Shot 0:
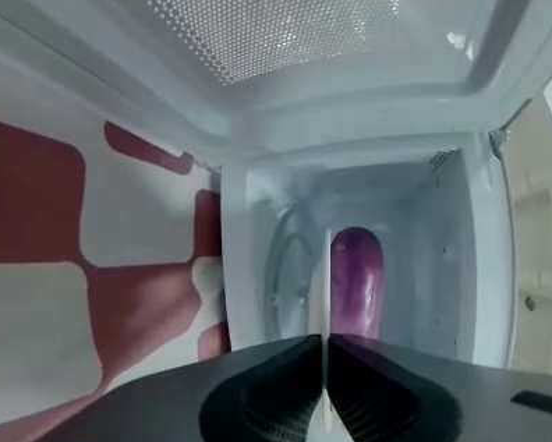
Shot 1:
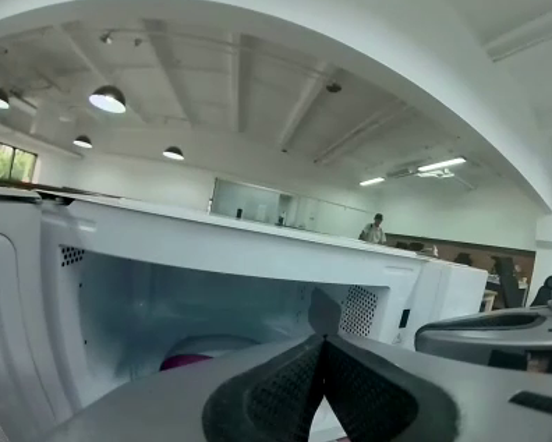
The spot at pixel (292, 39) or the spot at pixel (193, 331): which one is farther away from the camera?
The farther one is the spot at pixel (292, 39).
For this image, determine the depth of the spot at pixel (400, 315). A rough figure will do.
About 0.19 m from the camera.
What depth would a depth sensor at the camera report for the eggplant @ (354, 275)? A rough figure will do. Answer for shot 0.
Maybe 0.13 m.
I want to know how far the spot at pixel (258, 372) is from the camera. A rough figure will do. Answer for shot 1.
The camera is 0.07 m from the spot at pixel (258, 372).
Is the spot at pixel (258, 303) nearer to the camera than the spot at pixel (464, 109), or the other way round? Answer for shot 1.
The spot at pixel (258, 303) is nearer the lens.
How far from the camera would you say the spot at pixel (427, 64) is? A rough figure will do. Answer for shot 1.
Roughly 1.15 m from the viewpoint.
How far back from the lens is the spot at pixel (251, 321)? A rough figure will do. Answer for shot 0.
0.19 m or so.
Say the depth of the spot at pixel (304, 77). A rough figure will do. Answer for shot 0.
Estimated at 0.10 m.
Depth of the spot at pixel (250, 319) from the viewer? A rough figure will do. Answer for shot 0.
0.19 m.
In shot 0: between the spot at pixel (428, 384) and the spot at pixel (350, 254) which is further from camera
The more distant is the spot at pixel (350, 254).
